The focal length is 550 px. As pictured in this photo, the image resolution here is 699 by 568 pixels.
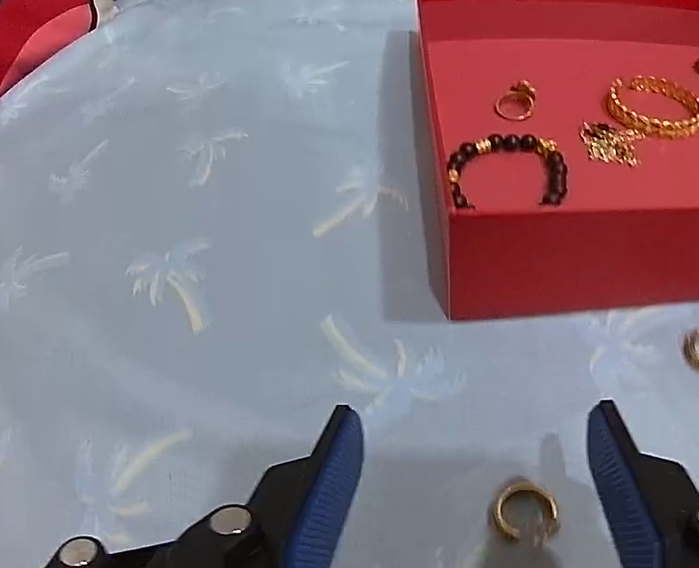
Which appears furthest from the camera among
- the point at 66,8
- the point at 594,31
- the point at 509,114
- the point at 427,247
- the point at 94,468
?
the point at 66,8

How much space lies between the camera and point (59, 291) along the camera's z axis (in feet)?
0.72

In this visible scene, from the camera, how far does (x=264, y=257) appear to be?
0.715 feet

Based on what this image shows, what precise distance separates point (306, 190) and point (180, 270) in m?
0.07

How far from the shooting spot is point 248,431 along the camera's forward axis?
164mm

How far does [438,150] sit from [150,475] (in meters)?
0.14

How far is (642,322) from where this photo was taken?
0.17 m

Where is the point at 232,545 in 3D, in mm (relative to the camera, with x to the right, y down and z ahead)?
(-19, 39, 75)

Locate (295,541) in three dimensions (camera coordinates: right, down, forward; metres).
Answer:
(-0.010, 0.039, 0.077)

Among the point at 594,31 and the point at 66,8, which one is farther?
the point at 66,8

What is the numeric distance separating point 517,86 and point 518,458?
20.3 centimetres

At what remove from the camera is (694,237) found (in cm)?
14.7

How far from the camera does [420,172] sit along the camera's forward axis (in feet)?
0.80

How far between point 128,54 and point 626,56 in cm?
36.7

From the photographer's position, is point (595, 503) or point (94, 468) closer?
point (595, 503)

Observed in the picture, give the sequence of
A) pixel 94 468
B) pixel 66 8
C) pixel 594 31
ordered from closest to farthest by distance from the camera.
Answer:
1. pixel 94 468
2. pixel 594 31
3. pixel 66 8

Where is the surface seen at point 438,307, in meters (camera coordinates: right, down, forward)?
(0.031, 0.008, 0.189)

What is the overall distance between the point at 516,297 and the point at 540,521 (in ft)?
0.24

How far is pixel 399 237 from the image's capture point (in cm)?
21.6

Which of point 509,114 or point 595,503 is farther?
point 509,114

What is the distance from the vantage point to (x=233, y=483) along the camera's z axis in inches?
6.01

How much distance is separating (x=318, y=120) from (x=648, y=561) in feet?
0.86

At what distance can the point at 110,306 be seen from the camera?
0.690 feet
